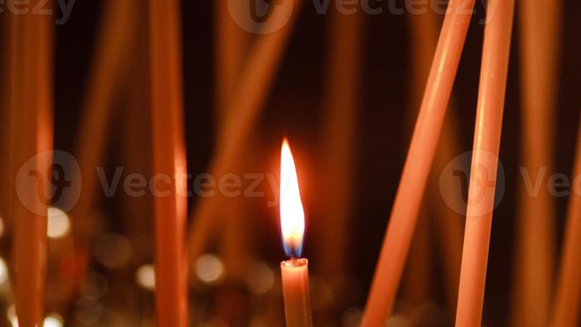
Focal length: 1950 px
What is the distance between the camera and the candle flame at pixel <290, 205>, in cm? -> 49.4 centimeters
